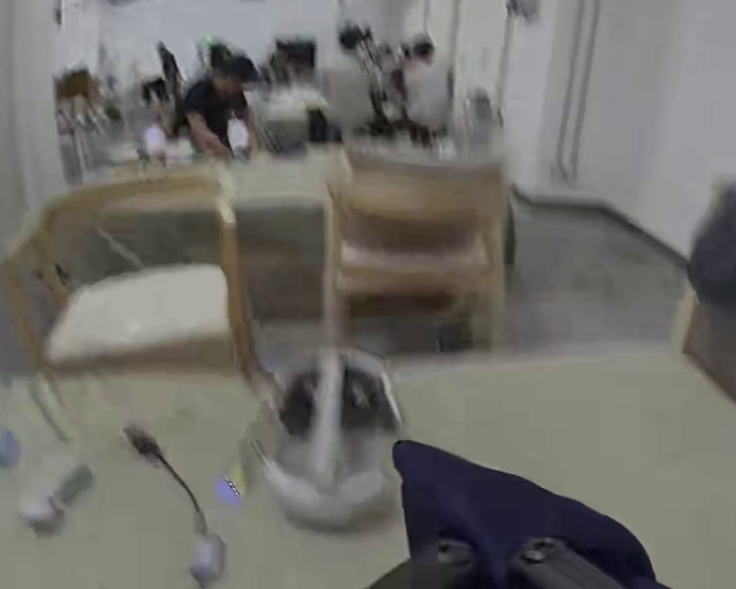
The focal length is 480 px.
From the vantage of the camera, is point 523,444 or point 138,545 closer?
point 138,545

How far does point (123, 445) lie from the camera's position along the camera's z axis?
699 mm

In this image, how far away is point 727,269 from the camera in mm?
658

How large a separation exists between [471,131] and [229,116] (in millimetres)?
2853

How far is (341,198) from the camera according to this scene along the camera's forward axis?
4.386 ft

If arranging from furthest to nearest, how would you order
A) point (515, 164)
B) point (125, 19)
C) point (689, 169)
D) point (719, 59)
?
point (125, 19) > point (515, 164) > point (689, 169) > point (719, 59)

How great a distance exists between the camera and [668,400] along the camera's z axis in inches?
30.24

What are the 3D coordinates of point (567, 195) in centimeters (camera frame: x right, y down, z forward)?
(150.5, -78.3, 345.4)

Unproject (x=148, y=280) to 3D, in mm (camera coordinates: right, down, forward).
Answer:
(-608, -44, 1269)

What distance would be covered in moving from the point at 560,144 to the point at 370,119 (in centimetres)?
182.5

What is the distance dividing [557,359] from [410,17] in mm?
6371

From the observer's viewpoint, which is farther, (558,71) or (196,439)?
(558,71)

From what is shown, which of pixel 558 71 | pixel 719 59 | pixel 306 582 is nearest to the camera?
pixel 306 582

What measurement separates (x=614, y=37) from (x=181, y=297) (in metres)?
3.300

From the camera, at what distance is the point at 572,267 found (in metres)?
2.595

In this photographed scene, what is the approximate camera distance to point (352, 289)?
144.6cm

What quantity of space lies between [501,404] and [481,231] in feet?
2.631

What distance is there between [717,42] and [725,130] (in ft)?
1.839

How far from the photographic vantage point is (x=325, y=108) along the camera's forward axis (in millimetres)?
4308

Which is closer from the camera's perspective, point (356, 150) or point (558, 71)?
point (356, 150)

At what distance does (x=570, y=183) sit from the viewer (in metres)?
3.405

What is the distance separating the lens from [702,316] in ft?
2.712

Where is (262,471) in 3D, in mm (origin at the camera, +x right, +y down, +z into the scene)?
(-159, 246, 659)
